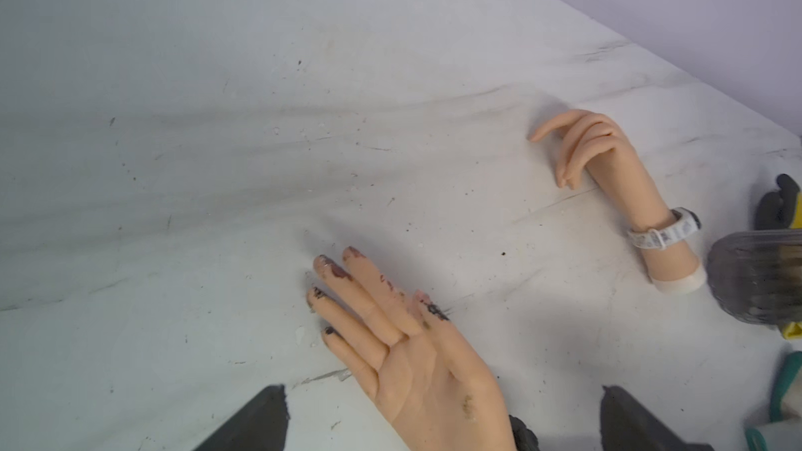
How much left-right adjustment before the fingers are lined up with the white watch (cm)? right 19.8 centimetres
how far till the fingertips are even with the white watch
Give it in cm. 21.2 centimetres
